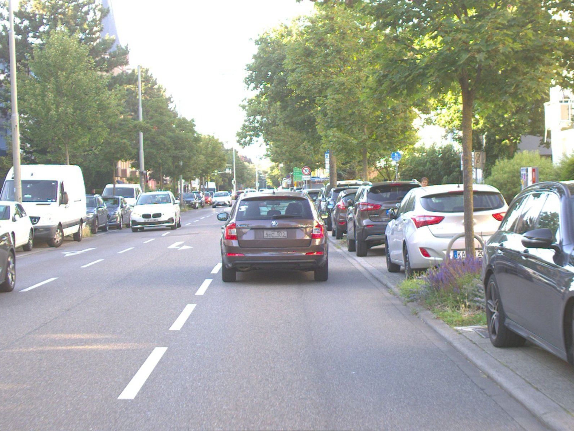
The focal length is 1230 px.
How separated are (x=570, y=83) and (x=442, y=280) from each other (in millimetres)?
4319

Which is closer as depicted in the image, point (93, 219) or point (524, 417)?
point (524, 417)

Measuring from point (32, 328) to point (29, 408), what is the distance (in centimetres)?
510

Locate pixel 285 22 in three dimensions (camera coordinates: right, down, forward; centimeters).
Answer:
(-7, -791, 5079)

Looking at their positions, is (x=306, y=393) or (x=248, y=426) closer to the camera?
(x=248, y=426)

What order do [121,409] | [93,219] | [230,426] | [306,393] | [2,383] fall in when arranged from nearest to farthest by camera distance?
[230,426]
[121,409]
[306,393]
[2,383]
[93,219]

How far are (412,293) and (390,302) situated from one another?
0.33 m

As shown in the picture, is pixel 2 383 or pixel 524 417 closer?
pixel 524 417

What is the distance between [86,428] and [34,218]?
27.2 meters

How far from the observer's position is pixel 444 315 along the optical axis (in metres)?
14.3

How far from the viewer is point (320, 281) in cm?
1970

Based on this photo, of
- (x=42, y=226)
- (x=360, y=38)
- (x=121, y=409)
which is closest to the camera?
(x=121, y=409)

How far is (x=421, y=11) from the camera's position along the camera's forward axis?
15.8 m

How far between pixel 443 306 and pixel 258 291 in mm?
3846

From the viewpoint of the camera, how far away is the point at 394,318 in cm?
1431

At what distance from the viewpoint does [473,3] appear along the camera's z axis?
53.2 feet

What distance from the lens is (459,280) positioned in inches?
583

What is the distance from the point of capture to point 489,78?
53.6 ft

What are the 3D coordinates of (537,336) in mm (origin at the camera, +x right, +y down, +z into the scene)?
(2066, 993, 10149)

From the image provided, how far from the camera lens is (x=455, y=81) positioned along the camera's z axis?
15886 mm

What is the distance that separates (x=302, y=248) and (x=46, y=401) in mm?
10031

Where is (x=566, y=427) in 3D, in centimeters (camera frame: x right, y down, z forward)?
(172, 130, 759)

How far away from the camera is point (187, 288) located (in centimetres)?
1859
